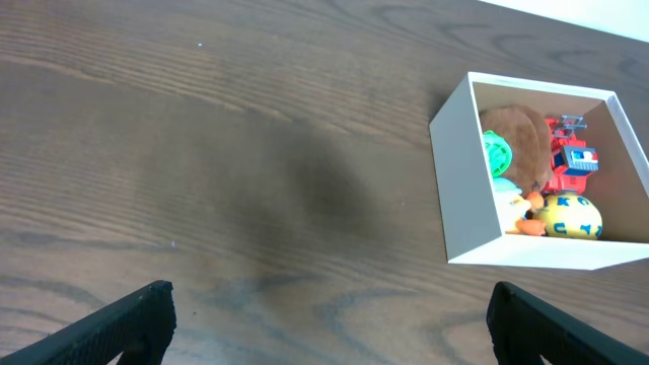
approach-axis distance from fingertips to the brown plush toy at (x=517, y=123) (metres)	0.281
required lateral move for the brown plush toy at (x=517, y=123)	right
gripper tip distance to the green toy at (x=497, y=147) (metres)	0.315
